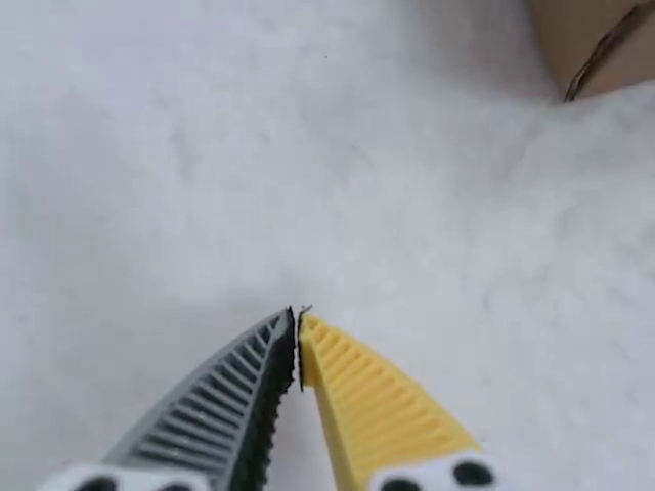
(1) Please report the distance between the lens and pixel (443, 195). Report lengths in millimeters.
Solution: 158 millimeters
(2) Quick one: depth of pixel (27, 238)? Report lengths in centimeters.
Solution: 18.1 centimeters
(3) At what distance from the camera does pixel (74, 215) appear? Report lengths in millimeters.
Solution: 178 millimeters
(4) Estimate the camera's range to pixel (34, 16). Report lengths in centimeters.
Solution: 19.1 centimeters
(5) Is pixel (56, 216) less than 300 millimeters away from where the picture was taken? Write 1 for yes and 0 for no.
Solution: 1
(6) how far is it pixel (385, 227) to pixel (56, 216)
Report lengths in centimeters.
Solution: 12.7 centimeters
